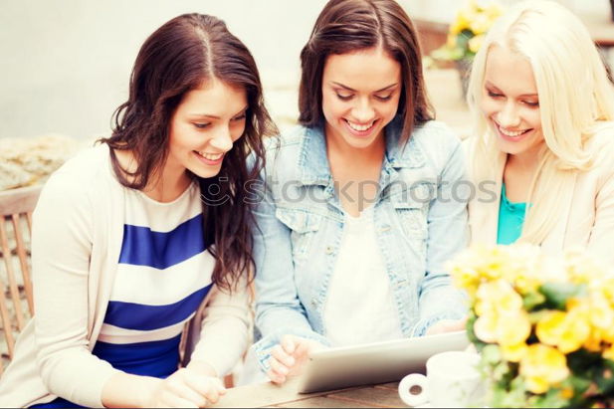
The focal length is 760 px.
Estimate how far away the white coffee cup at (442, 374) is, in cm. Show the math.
Edges: (397, 389), (482, 377)
Actual span ~ 13.5 cm
Span in pixels = sqrt((482 - 397)**2 + (389 - 377)**2) = 86 px
Distance from the camera = focal length * actual span / span in pixels = 760 * 13.5 / 86 = 119.3 cm
